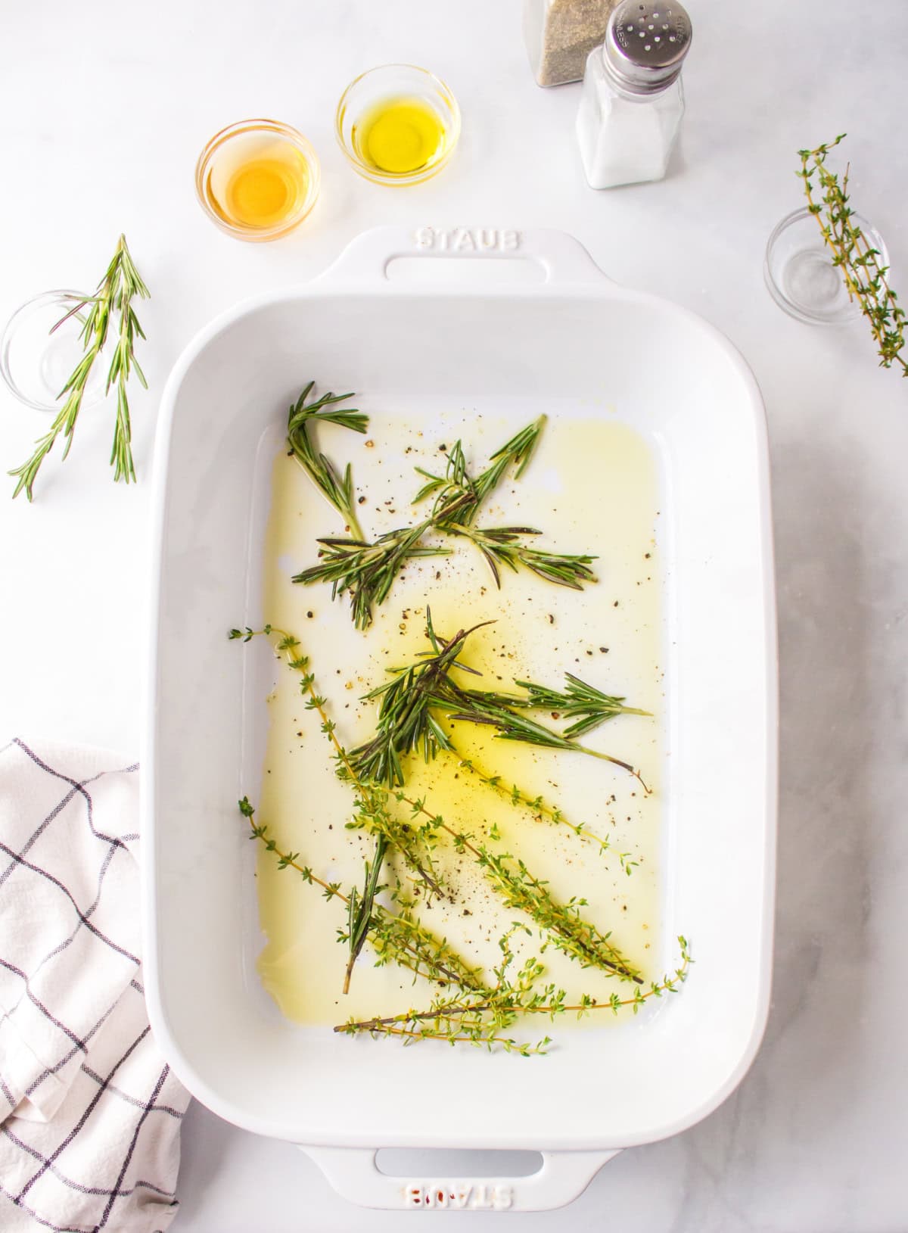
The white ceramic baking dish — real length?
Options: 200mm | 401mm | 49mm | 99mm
401mm
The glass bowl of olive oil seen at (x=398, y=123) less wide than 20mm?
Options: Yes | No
No
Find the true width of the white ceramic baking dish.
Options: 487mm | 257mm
257mm
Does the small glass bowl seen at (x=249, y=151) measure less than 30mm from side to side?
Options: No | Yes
No
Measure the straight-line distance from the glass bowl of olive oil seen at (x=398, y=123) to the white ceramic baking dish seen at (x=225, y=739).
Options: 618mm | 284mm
284mm
